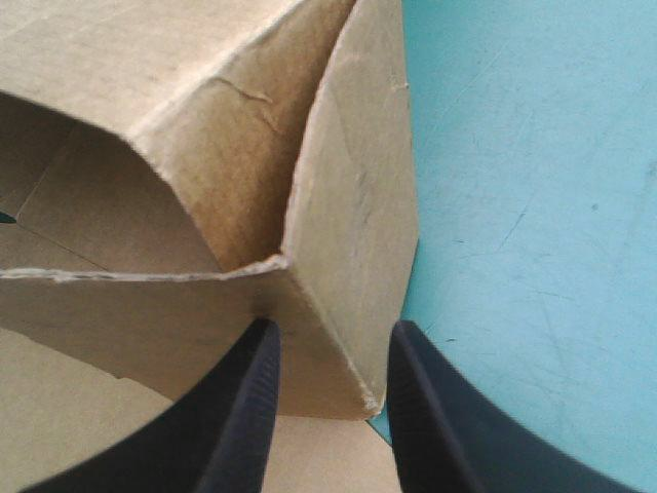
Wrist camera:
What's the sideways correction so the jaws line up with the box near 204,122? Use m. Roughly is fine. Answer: 0.03 metres left
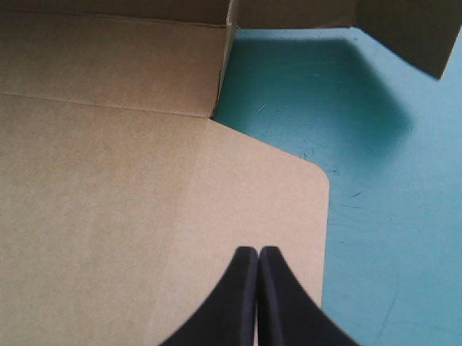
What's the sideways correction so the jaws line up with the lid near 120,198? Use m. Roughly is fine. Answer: 0.09 metres left
